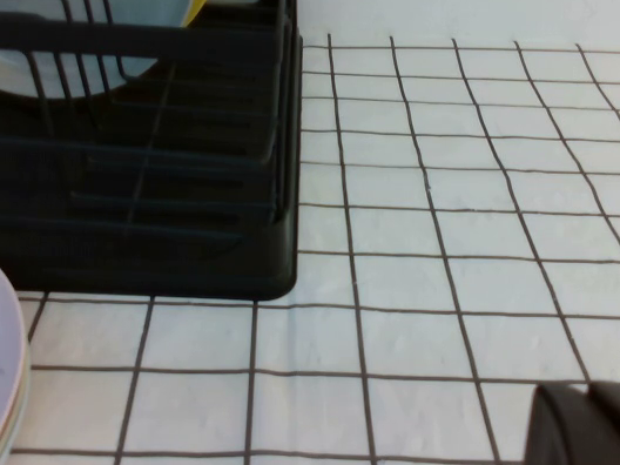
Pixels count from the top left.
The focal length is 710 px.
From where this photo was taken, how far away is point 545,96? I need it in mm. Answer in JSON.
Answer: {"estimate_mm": 549}
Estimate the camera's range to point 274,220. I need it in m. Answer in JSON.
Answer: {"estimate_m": 0.369}
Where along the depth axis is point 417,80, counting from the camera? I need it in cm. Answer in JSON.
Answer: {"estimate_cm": 55.7}
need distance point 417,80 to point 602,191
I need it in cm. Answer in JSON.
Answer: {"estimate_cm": 16.8}
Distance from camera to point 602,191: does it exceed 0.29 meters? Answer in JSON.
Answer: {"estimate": true}
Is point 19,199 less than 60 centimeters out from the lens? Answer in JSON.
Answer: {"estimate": true}
